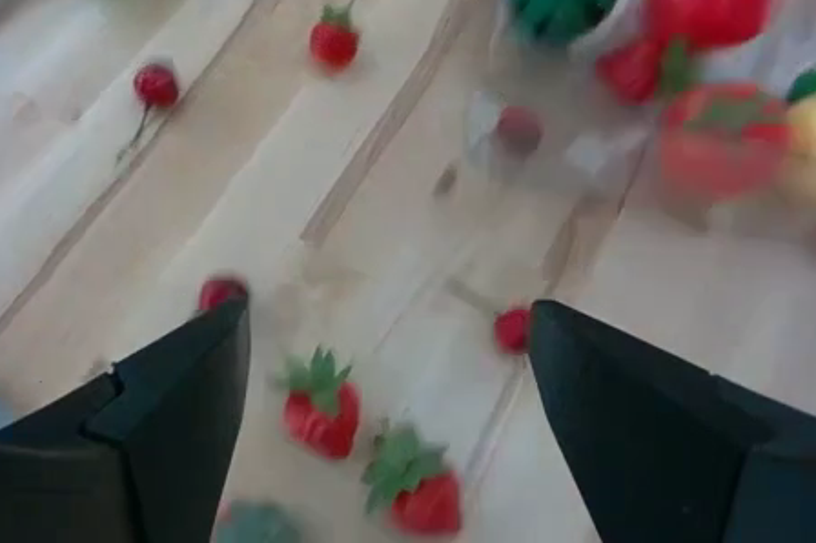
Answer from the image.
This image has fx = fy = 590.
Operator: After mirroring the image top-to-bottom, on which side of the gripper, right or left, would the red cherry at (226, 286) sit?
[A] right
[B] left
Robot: [B]
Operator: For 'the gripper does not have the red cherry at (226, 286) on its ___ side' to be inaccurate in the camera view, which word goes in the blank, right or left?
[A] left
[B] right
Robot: [A]
